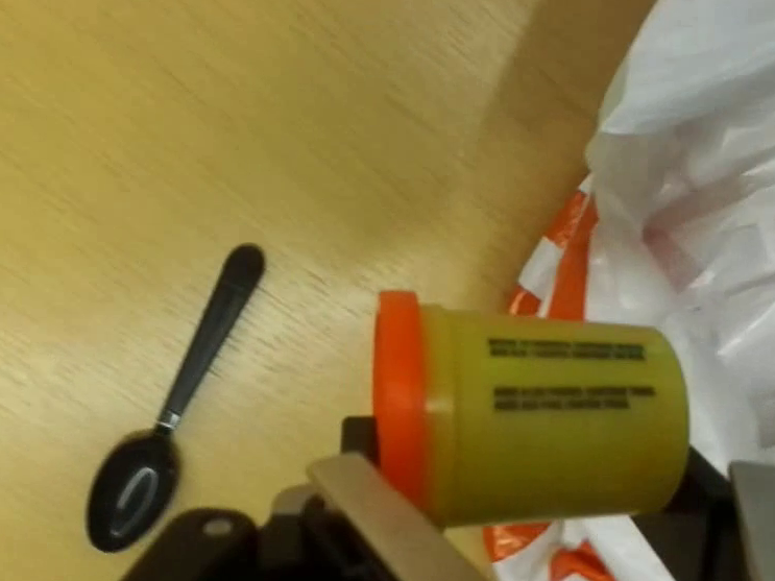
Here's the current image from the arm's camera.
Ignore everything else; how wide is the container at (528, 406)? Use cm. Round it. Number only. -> 4
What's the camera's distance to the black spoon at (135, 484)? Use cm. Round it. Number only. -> 35
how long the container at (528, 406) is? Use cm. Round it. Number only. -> 6
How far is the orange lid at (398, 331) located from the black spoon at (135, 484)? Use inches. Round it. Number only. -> 10
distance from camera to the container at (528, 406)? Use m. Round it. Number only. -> 0.13
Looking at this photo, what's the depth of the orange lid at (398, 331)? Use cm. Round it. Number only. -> 14
